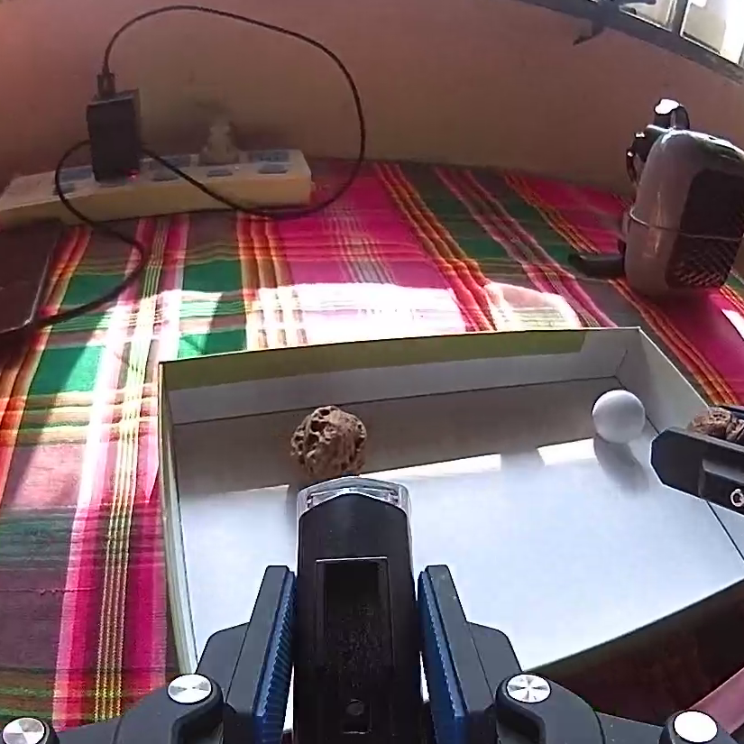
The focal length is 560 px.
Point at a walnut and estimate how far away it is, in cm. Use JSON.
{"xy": [326, 445], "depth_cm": 19.9}
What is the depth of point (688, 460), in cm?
14.5
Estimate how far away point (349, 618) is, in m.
0.105
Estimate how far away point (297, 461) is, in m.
0.206
